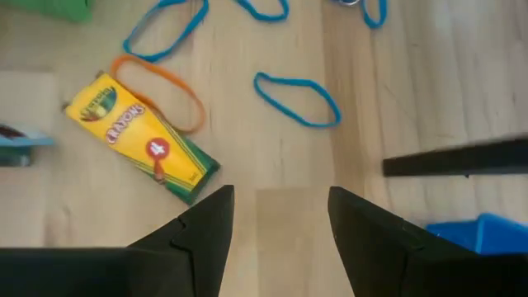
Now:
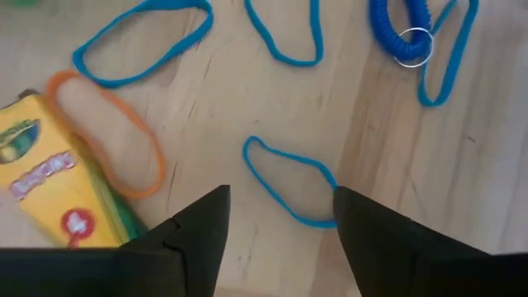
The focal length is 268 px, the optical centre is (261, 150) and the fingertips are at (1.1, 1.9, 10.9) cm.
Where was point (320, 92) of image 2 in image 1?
[295, 34]
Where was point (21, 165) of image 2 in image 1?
[110, 117]
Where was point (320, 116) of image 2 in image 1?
[300, 50]
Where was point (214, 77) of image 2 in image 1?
[220, 40]
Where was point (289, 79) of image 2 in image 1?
[271, 31]
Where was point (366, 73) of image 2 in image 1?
[323, 14]
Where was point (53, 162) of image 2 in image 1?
[130, 111]
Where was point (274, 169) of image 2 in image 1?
[280, 93]
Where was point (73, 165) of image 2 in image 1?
[143, 111]
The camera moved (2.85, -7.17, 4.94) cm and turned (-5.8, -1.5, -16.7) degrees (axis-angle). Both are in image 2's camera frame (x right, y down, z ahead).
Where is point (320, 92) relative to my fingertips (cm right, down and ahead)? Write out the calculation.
In image 1: (295, 34)
Lens distortion: small
Corrected for the turn = (295, 34) rotated by (5.8, 1.5, 16.7) degrees = (342, 17)
Disparity in y = 17 - 92 = -75 px
Pixels from centre = 17 - 150 = -133 px
Depth = (focal length · move down - pixels from centre · move ahead) / disparity = (268 · (-7.17) - (-133) · 4.94) / (-75) = (-1921.56 - (-657.02)) / (-75) = -1264.54 / (-75) = 16.9 cm
Right of the camera = (x - centre x) · depth / focal length = (320 - 261) · 16.9 / 268 = 3.7 cm
Down from the camera = (y - centre y) · depth / focal length = (92 - 150) · 16.9 / 268 = -3.7 cm
From the fingertips = (right, down, depth) - fingertips = (3.7, -3.7, 16.9) - (1.1, 1.9, 10.9) = (2.6, -5.6, 6.0) cm
Between the fingers? no
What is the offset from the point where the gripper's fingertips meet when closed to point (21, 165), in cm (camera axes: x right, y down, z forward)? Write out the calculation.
In image 1: (110, 117)
Lens distortion: small
Corrected for the turn = (110, 117) rotated by (5.8, 1.5, 16.7) degrees = (135, 48)
Disparity in y = 48 - 165 = -117 px
Pixels from centre = 48 - 150 = -102 px
Depth = (focal length · move down - pixels from centre · move ahead) / disparity = (268 · (-7.17) - (-102) · 4.94) / (-117) = (-1921.56 - (-503.88)) / (-117) = -1417.68 / (-117) = 12.1 cm
Right of the camera ≈ -11.0 cm
Down from the camera ≈ 0.7 cm
From the fingertips = (right, down, depth) - fingertips = (-11.0, 0.7, 12.1) - (1.1, 1.9, 10.9) = (-12.1, -1.2, 1.2) cm
Between the fingers? no
